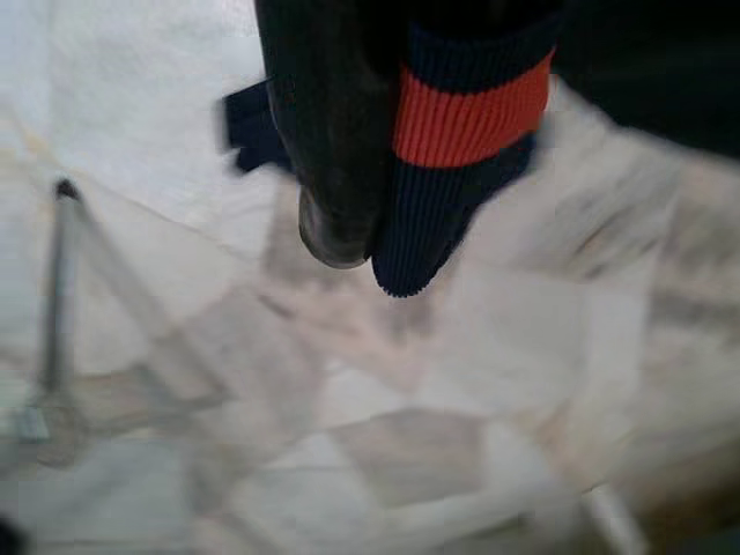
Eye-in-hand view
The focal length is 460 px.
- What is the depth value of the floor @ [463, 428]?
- 34.9 in
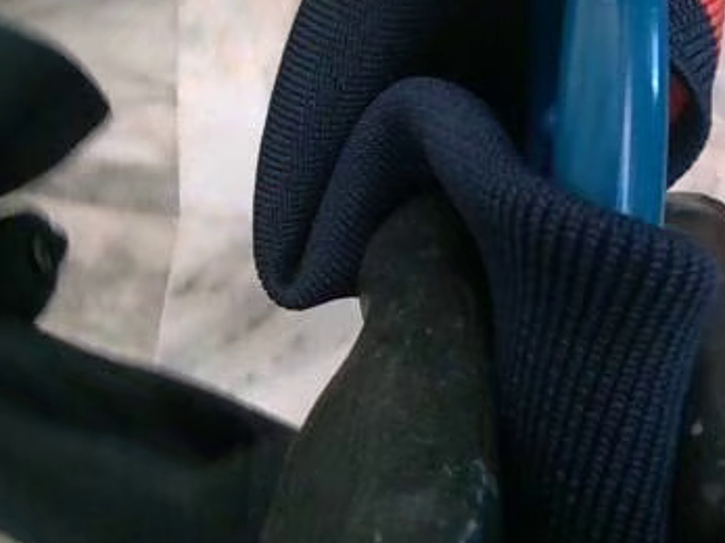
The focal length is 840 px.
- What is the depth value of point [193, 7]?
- 41.0 in
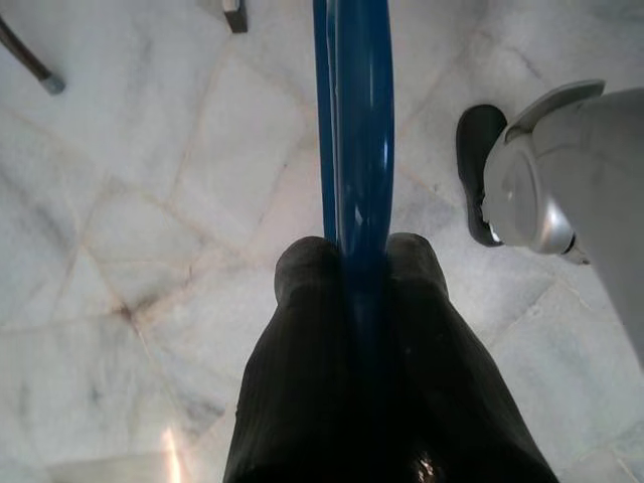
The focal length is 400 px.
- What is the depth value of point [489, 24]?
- 19.7 in
